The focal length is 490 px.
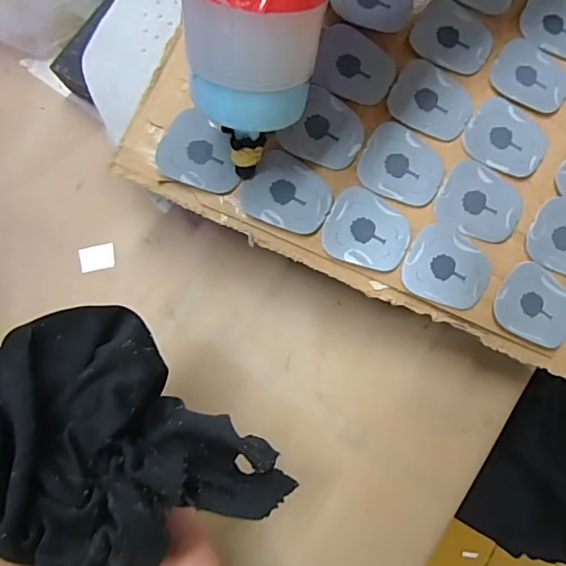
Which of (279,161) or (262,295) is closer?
(279,161)

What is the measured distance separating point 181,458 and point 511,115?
0.218m

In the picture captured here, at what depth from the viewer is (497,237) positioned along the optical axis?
0.757 feet

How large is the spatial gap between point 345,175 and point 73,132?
0.171 meters

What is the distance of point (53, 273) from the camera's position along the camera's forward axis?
272 millimetres

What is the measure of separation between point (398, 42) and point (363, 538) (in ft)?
0.803

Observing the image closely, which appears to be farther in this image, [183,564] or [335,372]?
[335,372]

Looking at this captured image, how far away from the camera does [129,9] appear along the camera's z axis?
242 mm

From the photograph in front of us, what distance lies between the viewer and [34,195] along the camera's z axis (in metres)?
0.286

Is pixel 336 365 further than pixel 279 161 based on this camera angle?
Yes

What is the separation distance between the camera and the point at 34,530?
0.143 metres

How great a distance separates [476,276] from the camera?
8.91 inches

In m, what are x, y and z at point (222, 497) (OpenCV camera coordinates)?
(-0.020, 0.072, 0.163)

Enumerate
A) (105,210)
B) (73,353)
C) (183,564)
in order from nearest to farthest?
(73,353) < (183,564) < (105,210)

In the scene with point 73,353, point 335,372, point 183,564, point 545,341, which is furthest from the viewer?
point 335,372

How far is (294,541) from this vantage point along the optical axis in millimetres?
239

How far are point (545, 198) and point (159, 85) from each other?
0.191 m

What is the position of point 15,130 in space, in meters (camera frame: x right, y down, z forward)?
(-0.158, -0.090, 0.296)

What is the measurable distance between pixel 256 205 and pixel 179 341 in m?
0.085

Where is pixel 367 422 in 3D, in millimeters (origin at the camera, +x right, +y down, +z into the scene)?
(44, 72, 250)

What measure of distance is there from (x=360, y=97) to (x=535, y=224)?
10.3 cm

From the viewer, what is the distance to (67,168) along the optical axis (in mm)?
291

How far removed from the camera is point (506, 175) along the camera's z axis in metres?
0.235
